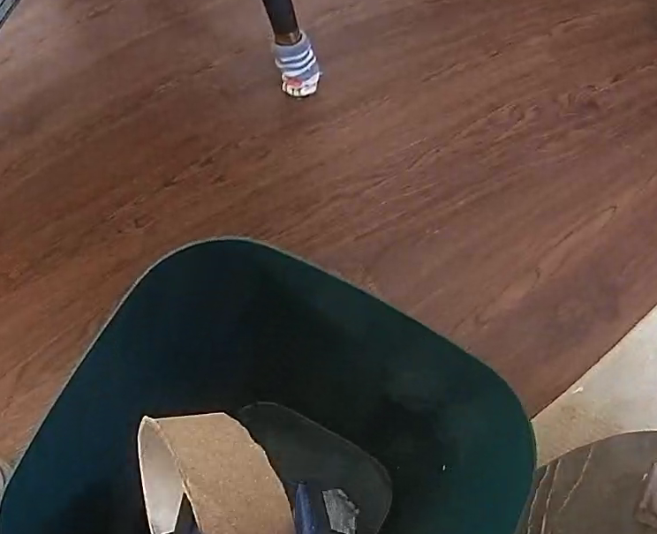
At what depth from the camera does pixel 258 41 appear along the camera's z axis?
29.22 inches

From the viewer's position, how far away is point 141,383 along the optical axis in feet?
0.999

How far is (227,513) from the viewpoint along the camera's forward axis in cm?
10.0

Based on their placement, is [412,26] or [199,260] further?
[412,26]

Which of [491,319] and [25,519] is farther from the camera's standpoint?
[491,319]

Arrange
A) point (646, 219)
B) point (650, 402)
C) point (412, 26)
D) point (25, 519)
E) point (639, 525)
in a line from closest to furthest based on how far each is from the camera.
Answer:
point (25, 519), point (639, 525), point (650, 402), point (646, 219), point (412, 26)

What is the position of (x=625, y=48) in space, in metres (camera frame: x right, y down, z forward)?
(0.542, -0.409, 0.818)

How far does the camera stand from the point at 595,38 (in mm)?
818

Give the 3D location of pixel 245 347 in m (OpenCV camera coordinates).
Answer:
(-0.061, 0.058, 0.389)

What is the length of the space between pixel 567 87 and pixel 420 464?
0.627 meters

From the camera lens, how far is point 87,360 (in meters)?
0.240

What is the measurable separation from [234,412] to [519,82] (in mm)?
610

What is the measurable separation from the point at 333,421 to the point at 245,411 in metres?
0.089

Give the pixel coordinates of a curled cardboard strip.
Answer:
[227, 505]

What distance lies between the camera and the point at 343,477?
475mm

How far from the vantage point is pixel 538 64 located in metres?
0.762

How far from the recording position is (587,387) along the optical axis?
0.543 meters

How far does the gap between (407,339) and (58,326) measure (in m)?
0.430
